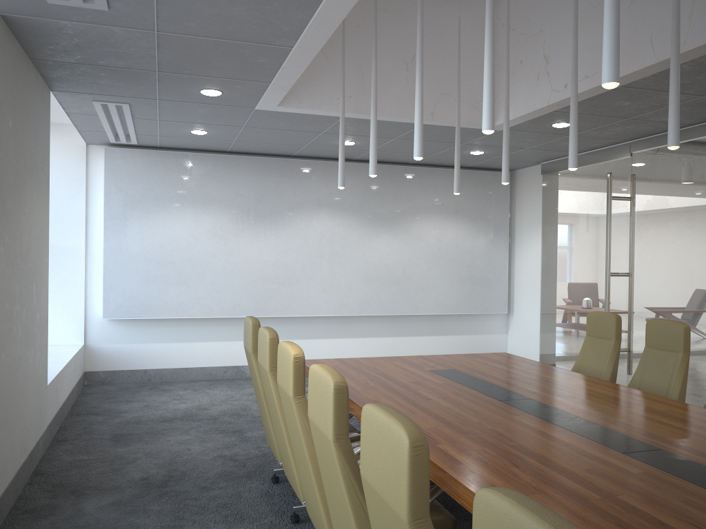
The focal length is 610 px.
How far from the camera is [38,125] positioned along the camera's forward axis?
17.9 ft

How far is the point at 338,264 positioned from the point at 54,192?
429 centimetres

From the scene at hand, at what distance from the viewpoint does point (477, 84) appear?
716 centimetres

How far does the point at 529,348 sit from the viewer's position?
33.9 feet

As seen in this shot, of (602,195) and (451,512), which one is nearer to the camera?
(451,512)

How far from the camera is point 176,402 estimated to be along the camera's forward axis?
7908 mm

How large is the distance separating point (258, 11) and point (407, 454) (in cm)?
323

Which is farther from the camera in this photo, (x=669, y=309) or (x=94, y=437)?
(x=669, y=309)

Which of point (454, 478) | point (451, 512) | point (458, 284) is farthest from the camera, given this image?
point (458, 284)

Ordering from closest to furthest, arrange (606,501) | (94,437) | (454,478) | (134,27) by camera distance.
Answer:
(606,501)
(454,478)
(134,27)
(94,437)

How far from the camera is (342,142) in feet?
20.8

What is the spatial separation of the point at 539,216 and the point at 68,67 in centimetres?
739

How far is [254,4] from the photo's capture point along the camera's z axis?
3.88 metres

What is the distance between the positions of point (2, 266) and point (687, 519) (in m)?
4.30

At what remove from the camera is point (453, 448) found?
3.25 meters

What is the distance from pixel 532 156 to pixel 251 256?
4.55 meters

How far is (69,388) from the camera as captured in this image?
745 centimetres

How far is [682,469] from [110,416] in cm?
618

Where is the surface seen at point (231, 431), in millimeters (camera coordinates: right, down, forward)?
(-1321, 1814, 6635)

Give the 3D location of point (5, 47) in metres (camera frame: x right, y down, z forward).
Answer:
(-2.42, -1.52, 4.26)

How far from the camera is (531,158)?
9.57 metres

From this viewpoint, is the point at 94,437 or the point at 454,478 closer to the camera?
the point at 454,478

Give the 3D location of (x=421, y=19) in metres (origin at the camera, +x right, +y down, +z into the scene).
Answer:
(0.50, -1.78, 4.43)
